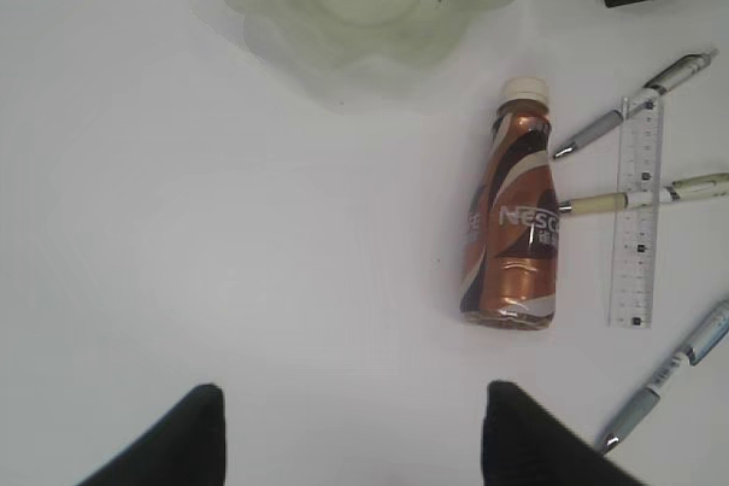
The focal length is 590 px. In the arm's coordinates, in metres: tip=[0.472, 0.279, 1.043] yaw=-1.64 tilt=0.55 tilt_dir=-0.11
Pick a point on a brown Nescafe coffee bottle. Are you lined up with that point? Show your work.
Brown Nescafe coffee bottle: pixel (510, 262)
Where the gripper would land: (337, 391)
Gap right in the picture ≈ 0.101 m
Gap up in the picture ≈ 0.078 m
Picture right, in the arm's axes = (cos(yaw), sin(yaw)) = (cos(-1.64), sin(-1.64)) = (-0.069, -0.998)
Picture up, in the arm's axes = (-sin(yaw), cos(yaw)) = (0.998, -0.069)
Move = gap right · picture right + gap up · picture up = 0.101 · (-0.069, -0.998) + 0.078 · (0.998, -0.069) = (0.071, -0.106) m
Goal = tip + move = (0.472, 0.279) + (0.071, -0.106) = (0.543, 0.173) m
Distance to move = √(0.071² + (-0.106)²) = 0.128 m
Lined up (within 0.02 m)? 0.128 ≥ 0.02, so no
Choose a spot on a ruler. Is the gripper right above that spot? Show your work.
Ruler: pixel (634, 259)
Where the gripper would land: (337, 391)
Gap right in the picture ≈ 0.201 m
Gap up in the picture ≈ 0.092 m
Picture right, in the arm's axes = (cos(yaw), sin(yaw)) = (cos(-1.64), sin(-1.64)) = (-0.069, -0.998)
Picture up, in the arm's axes = (-sin(yaw), cos(yaw)) = (0.998, -0.069)
Move = gap right · picture right + gap up · picture up = 0.201 · (-0.069, -0.998) + 0.092 · (0.998, -0.069) = (0.078, -0.207) m
Goal = tip + move = (0.472, 0.279) + (0.078, -0.207) = (0.550, 0.072) m
Distance to move = √(0.078² + (-0.207)²) = 0.221 m
Lined up (within 0.02 m)? 0.221 ≥ 0.02, so no
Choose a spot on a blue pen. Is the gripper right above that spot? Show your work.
Blue pen: pixel (617, 433)
Where the gripper would land: (337, 391)
Gap right in the picture ≈ 0.180 m
Gap up in the picture ≈ -0.023 m
Picture right, in the arm's axes = (cos(yaw), sin(yaw)) = (cos(-1.64), sin(-1.64)) = (-0.069, -0.998)
Picture up, in the arm's axes = (-sin(yaw), cos(yaw)) = (0.998, -0.069)
Move = gap right · picture right + gap up · picture up = 0.180 · (-0.069, -0.998) + (-0.023) · (0.998, -0.069) = (-0.035, -0.178) m
Goal = tip + move = (0.472, 0.279) + (-0.035, -0.178) = (0.437, 0.101) m
Distance to move = √((-0.035)² + (-0.178)²) = 0.181 m
Lined up (within 0.02 m)? 0.181 ≥ 0.02, so no
